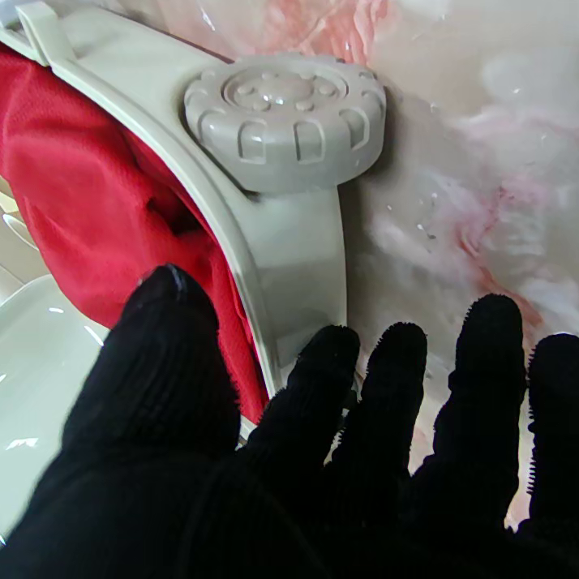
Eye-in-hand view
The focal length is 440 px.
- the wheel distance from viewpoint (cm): 11.6
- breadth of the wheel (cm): 5.6
